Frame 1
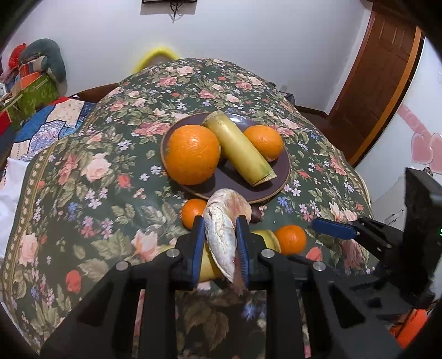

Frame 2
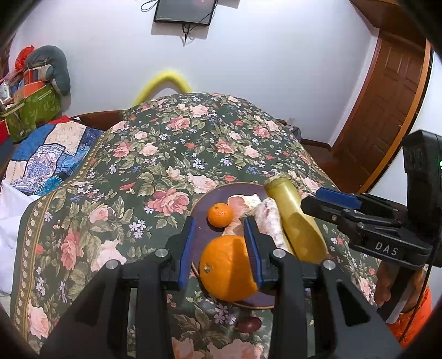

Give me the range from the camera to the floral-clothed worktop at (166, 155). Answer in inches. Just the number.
12.3
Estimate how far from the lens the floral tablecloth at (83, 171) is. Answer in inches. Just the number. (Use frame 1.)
6.6
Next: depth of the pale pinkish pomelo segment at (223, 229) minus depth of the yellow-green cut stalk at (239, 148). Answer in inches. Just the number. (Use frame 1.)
-3.7
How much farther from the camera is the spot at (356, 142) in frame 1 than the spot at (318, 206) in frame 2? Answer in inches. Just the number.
53.6
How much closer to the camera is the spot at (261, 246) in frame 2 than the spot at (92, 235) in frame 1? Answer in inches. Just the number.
1.7
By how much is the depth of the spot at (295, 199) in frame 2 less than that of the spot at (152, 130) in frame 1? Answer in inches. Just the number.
3.6
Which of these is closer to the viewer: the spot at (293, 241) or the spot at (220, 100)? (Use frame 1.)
spot at (293, 241)
